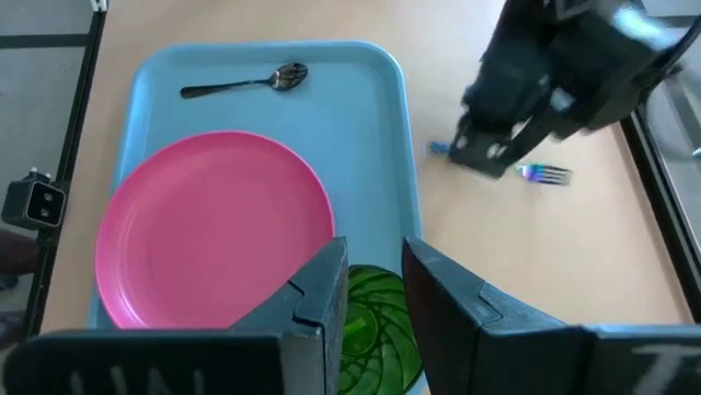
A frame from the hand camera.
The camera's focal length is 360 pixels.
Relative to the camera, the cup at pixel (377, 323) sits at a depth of 374 mm.
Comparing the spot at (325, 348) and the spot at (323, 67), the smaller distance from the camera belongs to the spot at (325, 348).
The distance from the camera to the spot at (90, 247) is 400 mm.
